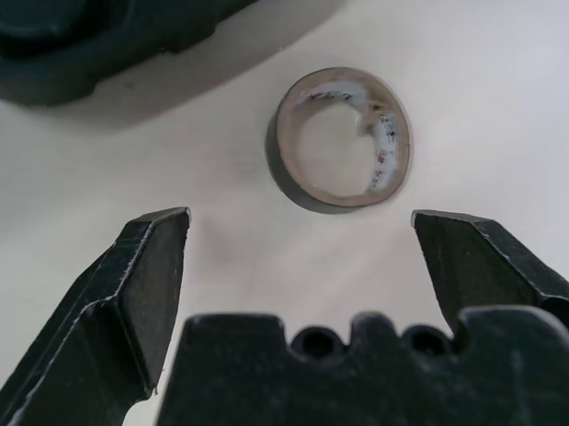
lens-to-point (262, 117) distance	0.131 m.
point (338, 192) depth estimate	0.131 m.
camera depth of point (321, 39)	0.140 m.
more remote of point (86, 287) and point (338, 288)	Point (338, 288).
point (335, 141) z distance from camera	0.135 m.
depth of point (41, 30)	0.095 m.
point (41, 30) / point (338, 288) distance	0.119 m.
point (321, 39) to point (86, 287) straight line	0.122 m.
